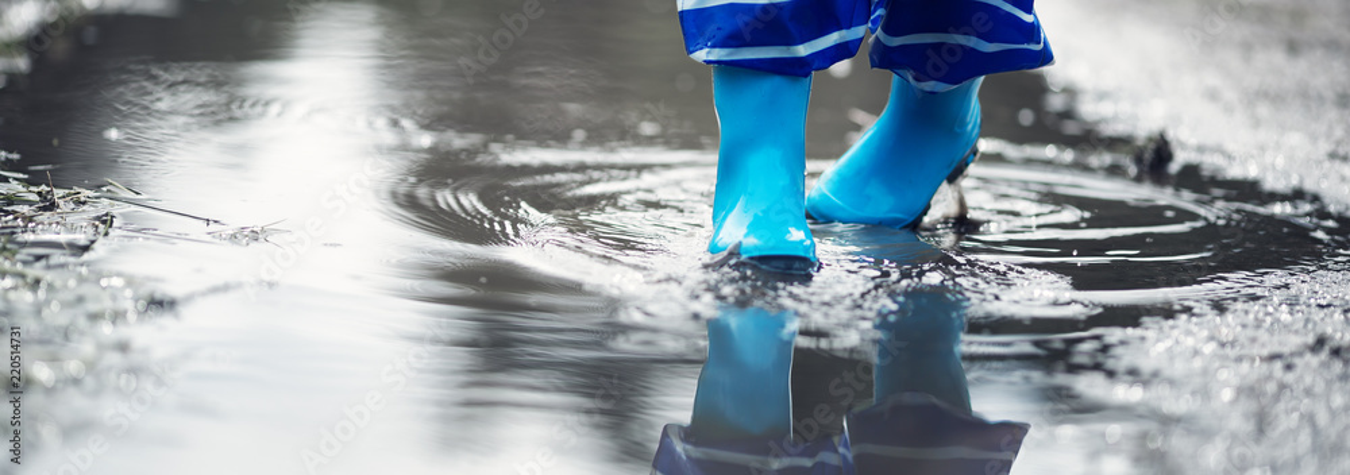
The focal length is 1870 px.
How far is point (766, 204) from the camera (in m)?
1.423
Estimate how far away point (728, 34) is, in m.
1.399
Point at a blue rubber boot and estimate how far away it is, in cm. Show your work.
Position in the image: (762, 169)
Endpoints: (756, 72), (770, 266)
Span in the image = √((770 - 756)² + (266 - 72)²) = 195 px
Actual span ≈ 15.0 cm
Distance from the camera = focal length × actual span / span in the image = 1870 × 15.0 / 195 = 143.8 cm
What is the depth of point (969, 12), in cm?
153.7
